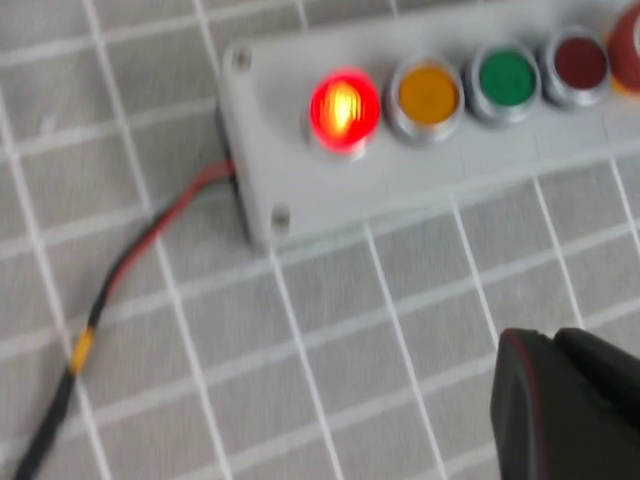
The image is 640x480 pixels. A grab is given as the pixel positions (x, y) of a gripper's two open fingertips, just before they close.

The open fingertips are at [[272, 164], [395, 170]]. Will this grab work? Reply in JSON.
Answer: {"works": false, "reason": "slips"}

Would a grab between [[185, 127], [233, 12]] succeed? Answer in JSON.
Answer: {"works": false, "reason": "misses"}

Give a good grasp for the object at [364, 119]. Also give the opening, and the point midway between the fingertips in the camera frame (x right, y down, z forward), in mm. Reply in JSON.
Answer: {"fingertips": [[314, 173], [362, 64]], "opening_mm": 45, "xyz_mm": [9, -48, 223]}

